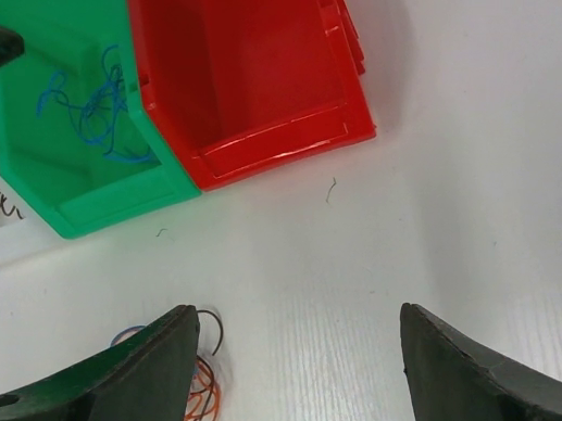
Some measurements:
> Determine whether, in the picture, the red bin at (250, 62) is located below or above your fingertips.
above
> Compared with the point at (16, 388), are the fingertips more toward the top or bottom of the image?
top
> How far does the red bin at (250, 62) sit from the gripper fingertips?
25 cm
